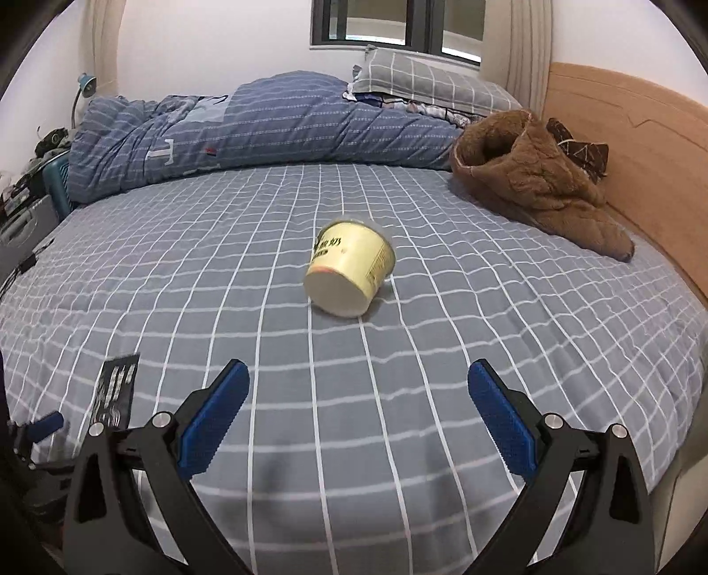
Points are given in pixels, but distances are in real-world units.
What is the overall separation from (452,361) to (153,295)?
0.358m

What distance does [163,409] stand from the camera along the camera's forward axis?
17.2 centimetres

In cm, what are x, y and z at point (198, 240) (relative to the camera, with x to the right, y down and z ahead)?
(-27.1, -7.9, 39.4)

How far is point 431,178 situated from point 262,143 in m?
0.496

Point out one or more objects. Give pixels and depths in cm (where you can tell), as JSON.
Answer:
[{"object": "yellow cup", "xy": [352, 272], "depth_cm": 23.2}, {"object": "wooden headboard", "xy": [642, 133]}, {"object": "folded blue quilt", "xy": [248, 128], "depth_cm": 63.7}, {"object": "brown fleece garment", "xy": [536, 177], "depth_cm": 43.1}]

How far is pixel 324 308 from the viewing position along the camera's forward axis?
10.51 inches

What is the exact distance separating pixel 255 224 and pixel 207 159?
467mm

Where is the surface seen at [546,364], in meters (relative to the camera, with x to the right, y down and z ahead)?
(0.191, 0.078, 0.226)

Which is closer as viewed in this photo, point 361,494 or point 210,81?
point 361,494

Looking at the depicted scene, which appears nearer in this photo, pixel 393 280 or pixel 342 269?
pixel 342 269

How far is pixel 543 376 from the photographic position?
0.216 meters

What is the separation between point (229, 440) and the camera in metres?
0.163

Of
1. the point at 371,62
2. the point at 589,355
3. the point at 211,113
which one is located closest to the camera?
the point at 589,355

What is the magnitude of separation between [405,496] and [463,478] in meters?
0.045

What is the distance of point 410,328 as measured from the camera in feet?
0.866

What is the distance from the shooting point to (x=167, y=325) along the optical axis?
24.4 cm

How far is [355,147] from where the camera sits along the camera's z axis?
28.38 inches

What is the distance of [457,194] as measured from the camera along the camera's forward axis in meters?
0.610
